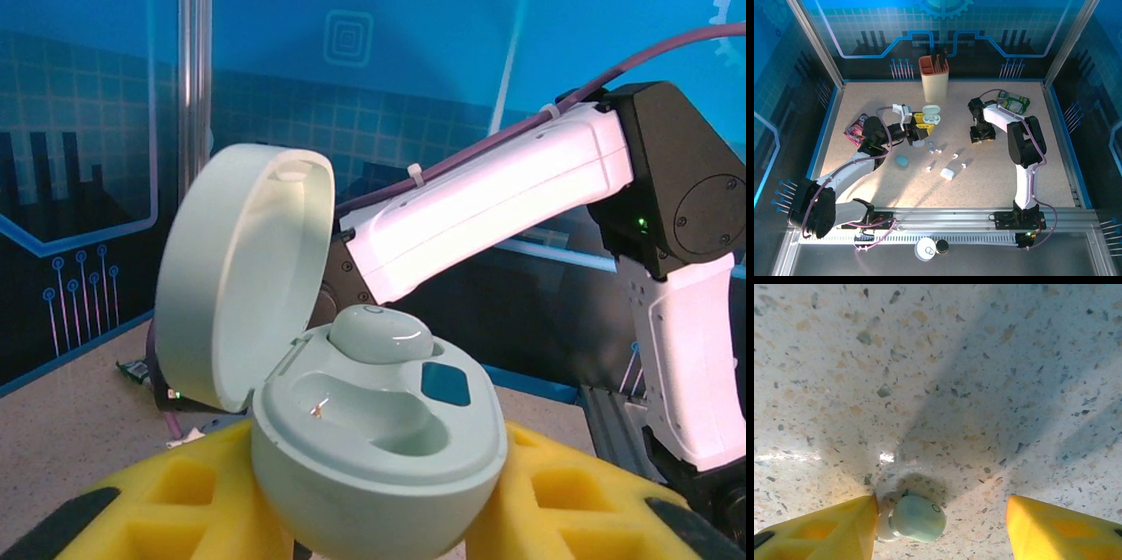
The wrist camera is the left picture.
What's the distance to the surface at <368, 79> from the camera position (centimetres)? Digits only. 69.9
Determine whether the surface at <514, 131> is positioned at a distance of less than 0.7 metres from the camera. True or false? True.
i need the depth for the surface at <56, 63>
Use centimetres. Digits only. 54.9
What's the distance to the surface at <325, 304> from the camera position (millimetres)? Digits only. 268
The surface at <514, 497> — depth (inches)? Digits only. 2.6
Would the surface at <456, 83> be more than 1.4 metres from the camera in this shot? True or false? False.
